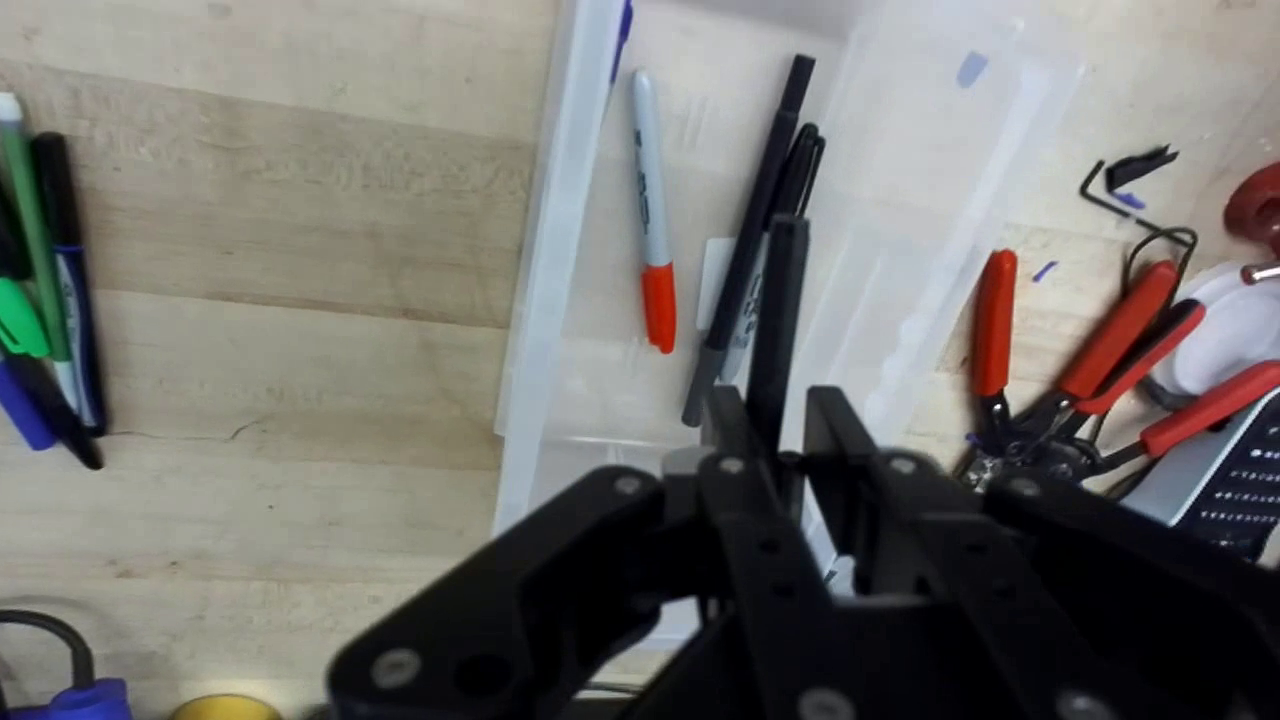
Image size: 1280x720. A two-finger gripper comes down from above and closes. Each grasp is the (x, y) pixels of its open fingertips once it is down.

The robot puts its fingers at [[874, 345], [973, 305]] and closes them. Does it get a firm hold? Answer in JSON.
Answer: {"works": true}

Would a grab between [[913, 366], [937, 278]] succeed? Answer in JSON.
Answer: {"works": false, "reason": "finger_hits_object"}

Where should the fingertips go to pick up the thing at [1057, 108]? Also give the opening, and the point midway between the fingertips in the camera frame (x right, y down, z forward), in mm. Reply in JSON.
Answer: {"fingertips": [[867, 332], [985, 278]], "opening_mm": 50, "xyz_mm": [112, -22, 292]}

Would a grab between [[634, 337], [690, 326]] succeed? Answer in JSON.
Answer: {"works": false, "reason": "off_balance"}

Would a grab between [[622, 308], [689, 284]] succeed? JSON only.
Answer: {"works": true}

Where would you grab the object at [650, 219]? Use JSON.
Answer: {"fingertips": [[614, 225], [690, 216]]}

